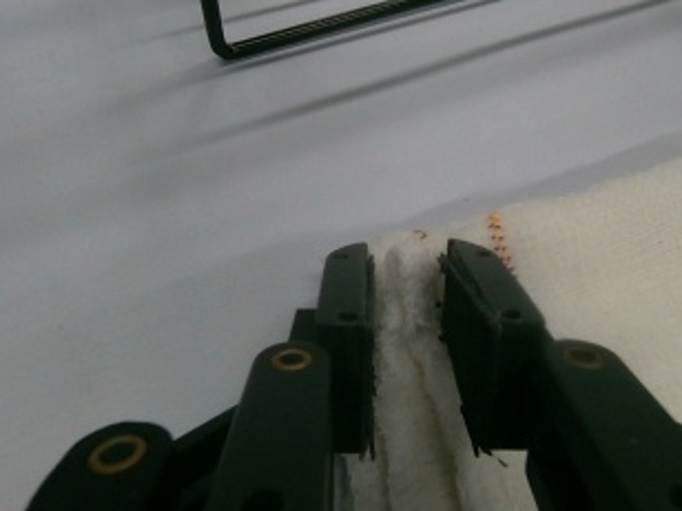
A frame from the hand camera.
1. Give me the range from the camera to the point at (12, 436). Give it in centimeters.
About 10cm
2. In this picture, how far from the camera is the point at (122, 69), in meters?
About 0.14m
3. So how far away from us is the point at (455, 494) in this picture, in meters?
About 0.08m
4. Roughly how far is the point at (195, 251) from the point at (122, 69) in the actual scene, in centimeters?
About 6cm
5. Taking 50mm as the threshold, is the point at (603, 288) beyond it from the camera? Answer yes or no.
Yes
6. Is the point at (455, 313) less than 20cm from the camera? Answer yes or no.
Yes
